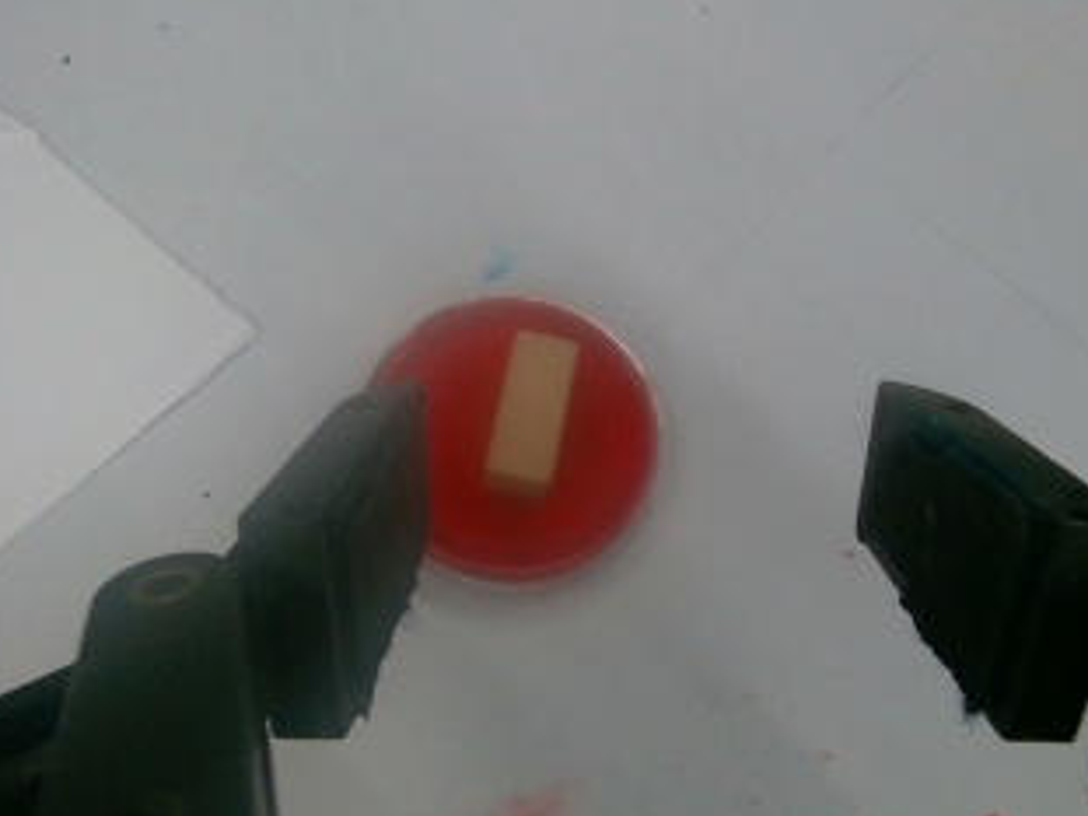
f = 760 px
Q: Guess how far the red dish is from the lens. Use meters. A rough figure will do. Use a full sentence.
A: From where the picture was taken, the red dish is about 0.20 meters away.
Q: Guess how far the little wooden block is from the lens. Use meters. A rough figure will do. Use a full sentence.
A: From where the picture was taken, the little wooden block is about 0.17 meters away.
Q: I'm curious how long the little wooden block is. Use meters. A rough figure will do. Use a full sentence.
A: Lengthwise, the little wooden block comes in at around 0.04 meters.
